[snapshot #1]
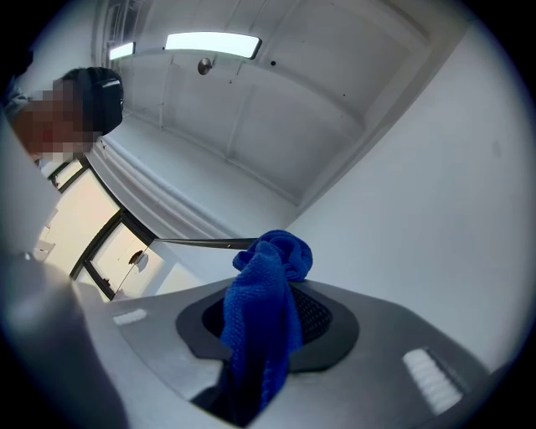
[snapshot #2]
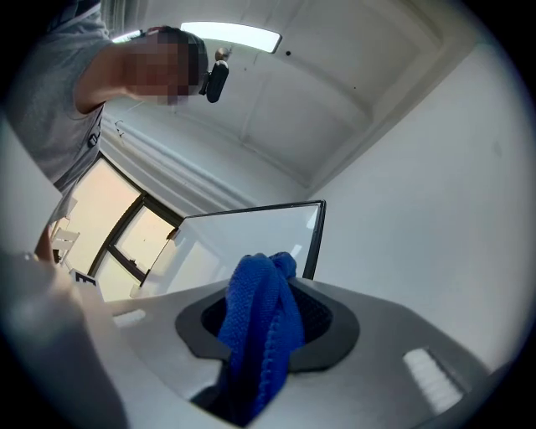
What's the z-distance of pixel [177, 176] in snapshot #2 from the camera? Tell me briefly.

About 1.20 metres from the camera.

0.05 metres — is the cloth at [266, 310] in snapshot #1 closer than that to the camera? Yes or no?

No

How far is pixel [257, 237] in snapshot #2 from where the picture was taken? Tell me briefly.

Roughly 0.41 metres from the viewpoint.

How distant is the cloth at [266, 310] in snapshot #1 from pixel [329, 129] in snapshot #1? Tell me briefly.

1.81 metres

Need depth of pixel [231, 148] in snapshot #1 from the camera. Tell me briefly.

Somewhere near 1.88 metres.

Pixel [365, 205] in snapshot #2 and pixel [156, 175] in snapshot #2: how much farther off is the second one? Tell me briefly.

Around 0.67 metres, I think.

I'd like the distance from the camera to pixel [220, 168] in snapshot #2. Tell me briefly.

Roughly 1.74 metres from the viewpoint.

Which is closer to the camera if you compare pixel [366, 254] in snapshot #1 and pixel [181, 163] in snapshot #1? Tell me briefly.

I'd say pixel [366, 254] in snapshot #1.

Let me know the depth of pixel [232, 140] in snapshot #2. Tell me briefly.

1.93 metres or so.

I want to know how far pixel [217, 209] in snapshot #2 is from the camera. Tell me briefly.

It's roughly 1.43 metres from the lens.

